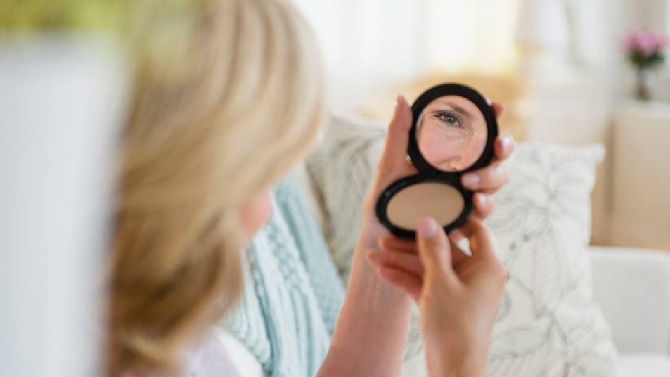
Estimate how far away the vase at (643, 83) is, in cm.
356.4
